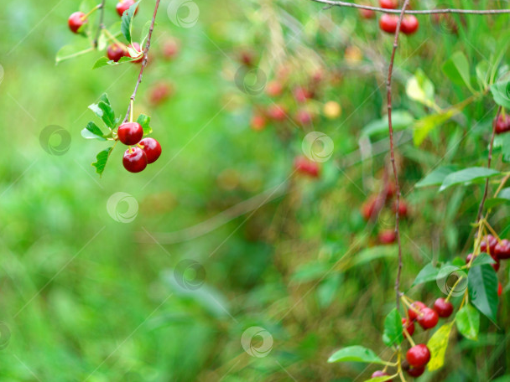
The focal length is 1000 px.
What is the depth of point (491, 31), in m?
0.805
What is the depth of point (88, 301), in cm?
95.9
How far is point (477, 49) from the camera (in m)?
0.790
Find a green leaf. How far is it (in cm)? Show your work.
Location: (467, 176)
Endpoints: (441, 183), (500, 172)
Size in the image = √((500 − 441)² + (183 − 172)²) = 60 px
Physical size ≈ 3.9 cm
Depth = focal length × physical size / size in the image = 1000 × 3.9 / 60 = 65.0 cm
